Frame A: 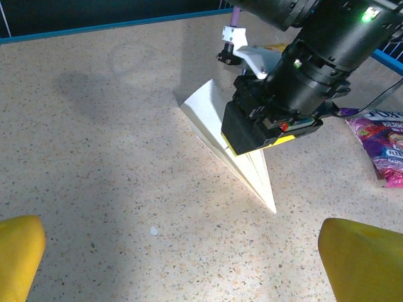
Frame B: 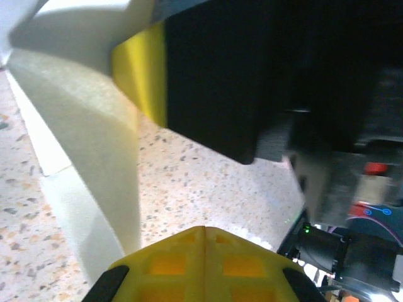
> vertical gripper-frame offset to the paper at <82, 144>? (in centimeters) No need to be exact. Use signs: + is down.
-3
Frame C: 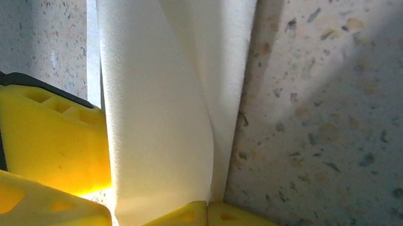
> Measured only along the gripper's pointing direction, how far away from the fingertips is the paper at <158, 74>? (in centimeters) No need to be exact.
2
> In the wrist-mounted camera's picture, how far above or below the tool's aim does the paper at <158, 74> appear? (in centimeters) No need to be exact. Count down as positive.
-4
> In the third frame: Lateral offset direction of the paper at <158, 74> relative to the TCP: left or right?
left
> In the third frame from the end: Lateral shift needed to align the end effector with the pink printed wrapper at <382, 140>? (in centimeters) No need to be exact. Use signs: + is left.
-30
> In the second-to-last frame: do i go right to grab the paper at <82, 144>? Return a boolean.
False
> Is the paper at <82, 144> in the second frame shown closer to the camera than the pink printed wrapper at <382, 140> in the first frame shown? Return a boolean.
True
